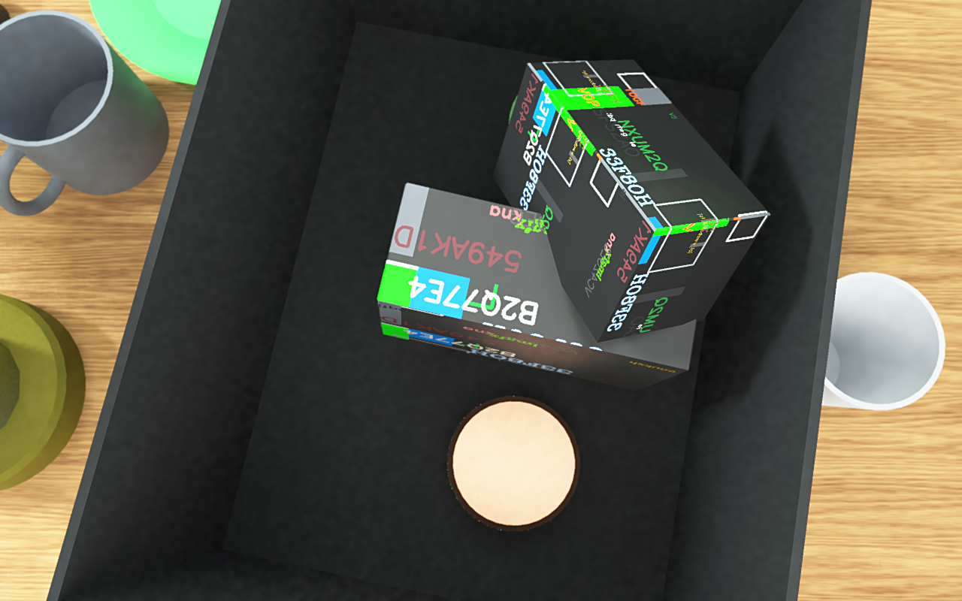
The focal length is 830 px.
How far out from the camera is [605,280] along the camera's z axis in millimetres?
392

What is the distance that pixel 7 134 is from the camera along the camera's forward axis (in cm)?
54.6

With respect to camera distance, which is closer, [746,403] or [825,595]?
[746,403]

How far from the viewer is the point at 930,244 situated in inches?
23.39

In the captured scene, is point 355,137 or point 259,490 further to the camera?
point 355,137

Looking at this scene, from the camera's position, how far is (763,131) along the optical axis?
523 mm

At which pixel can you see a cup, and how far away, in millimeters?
(881, 344), 524 millimeters

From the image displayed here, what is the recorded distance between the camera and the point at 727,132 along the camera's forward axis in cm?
60.8

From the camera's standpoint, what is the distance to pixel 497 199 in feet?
1.967

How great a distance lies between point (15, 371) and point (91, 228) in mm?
117

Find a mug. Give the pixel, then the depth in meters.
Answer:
[60,98], 0.612 meters

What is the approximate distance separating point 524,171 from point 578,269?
0.219ft

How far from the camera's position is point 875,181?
604 millimetres

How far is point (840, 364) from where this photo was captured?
1.879 feet

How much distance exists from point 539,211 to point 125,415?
22.2 centimetres

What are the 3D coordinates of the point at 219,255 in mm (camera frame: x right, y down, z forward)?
(-139, -24, 442)

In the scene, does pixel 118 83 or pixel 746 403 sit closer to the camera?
pixel 746 403

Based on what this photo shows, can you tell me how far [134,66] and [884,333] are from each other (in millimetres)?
558

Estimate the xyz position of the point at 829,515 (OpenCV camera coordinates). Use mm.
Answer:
(233, 144, 558)
